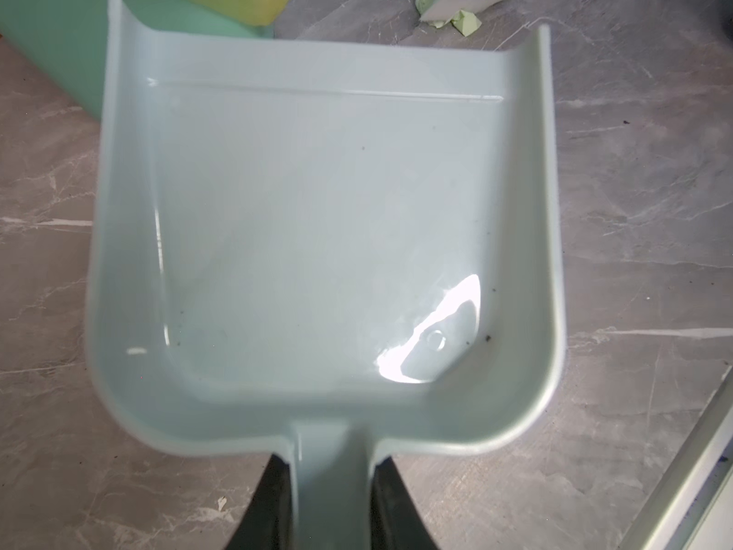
| lens-to-pale blue dustpan at pixel (330,239) distance | 0.096 meters. |
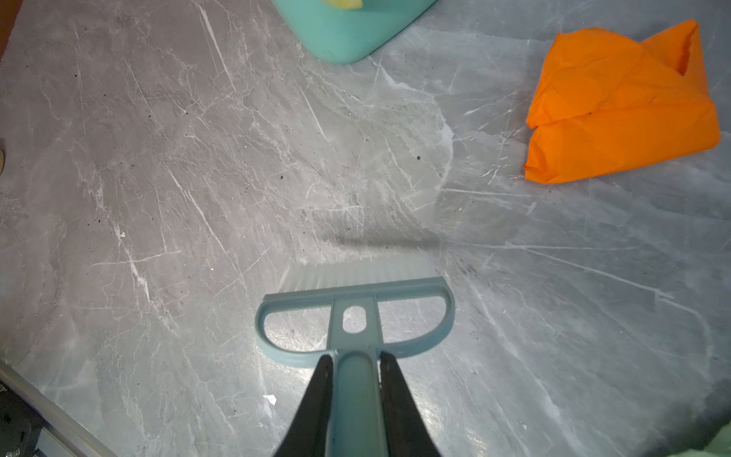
| lens-to-orange scrap at pixel (621,107) distance | 0.166 meters. |
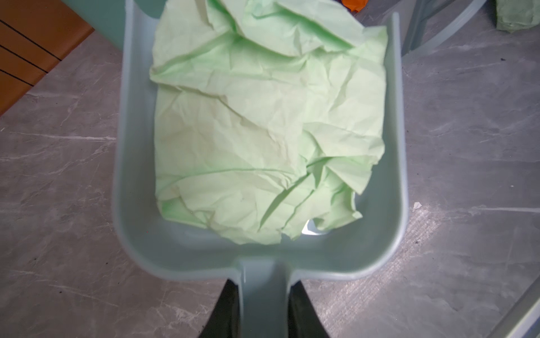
| lens-to-point at (425,209) distance | 0.225 meters. |
